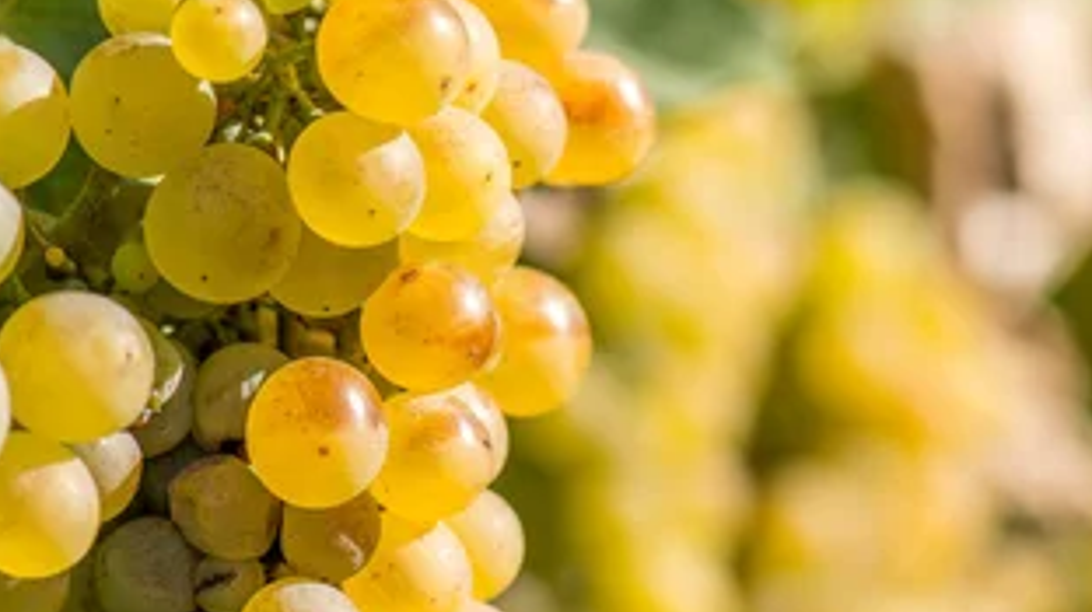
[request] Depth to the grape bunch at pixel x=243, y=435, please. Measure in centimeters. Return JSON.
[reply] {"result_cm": 40.9}
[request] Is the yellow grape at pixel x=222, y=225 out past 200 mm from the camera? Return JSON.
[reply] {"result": true}
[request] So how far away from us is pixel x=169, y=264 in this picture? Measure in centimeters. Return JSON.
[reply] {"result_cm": 39.9}
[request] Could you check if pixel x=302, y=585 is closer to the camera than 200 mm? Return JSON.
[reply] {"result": false}
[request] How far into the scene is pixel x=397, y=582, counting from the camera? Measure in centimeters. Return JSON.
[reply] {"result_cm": 41.6}
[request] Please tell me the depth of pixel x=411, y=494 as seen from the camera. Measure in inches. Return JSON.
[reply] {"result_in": 16.1}
